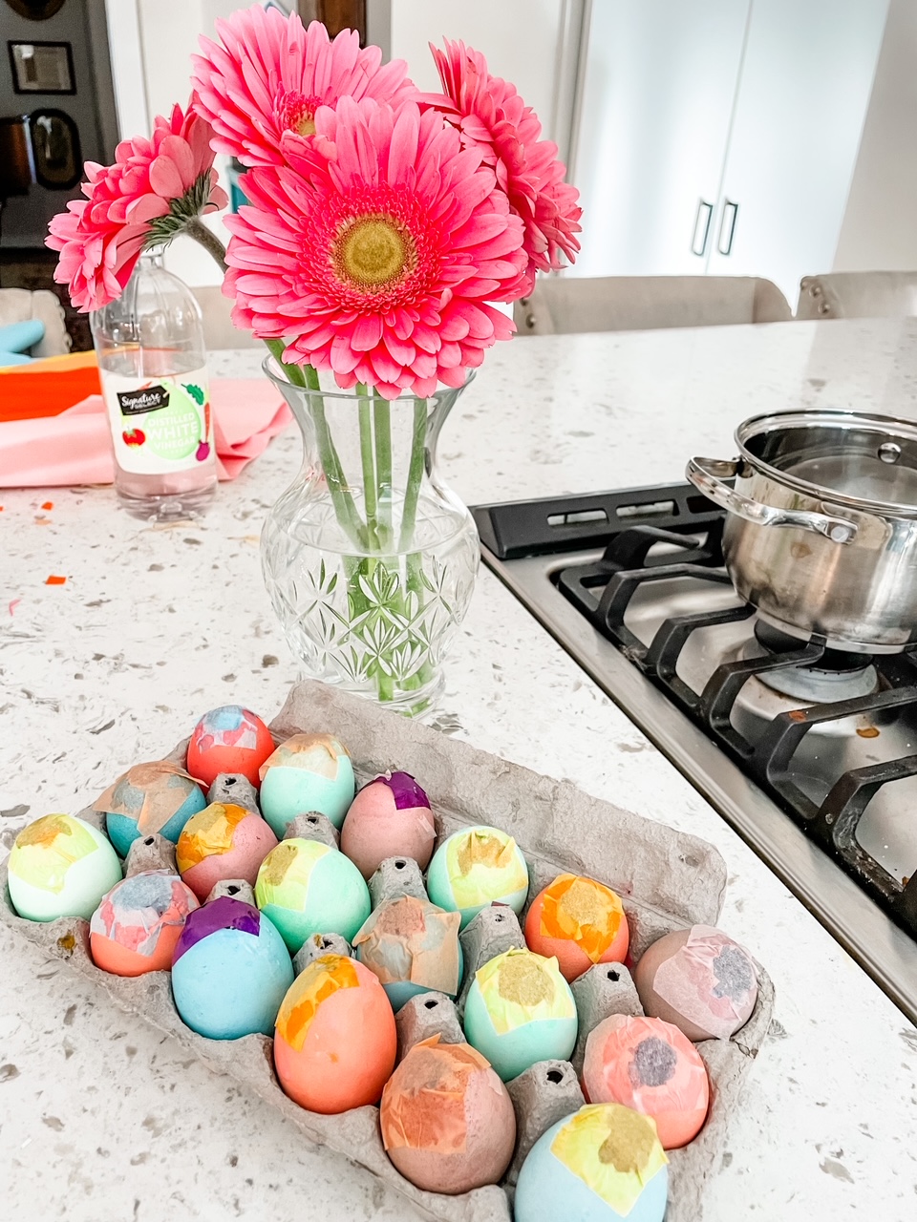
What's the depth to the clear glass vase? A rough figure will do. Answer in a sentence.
It's 699 millimeters away.
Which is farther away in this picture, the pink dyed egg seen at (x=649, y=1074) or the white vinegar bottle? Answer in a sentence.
It would be the white vinegar bottle.
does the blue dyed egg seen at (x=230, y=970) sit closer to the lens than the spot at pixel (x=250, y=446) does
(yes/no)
yes
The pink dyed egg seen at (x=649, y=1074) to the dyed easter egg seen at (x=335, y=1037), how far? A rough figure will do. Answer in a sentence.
That's roughly 111 millimeters.
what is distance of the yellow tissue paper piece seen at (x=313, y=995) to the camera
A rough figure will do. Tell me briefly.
Maybe 498 millimeters.
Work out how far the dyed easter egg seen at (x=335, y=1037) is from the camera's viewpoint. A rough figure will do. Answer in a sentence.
That's 492 millimeters.
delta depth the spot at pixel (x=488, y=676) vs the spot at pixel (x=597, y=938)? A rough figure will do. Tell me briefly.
267 millimeters.
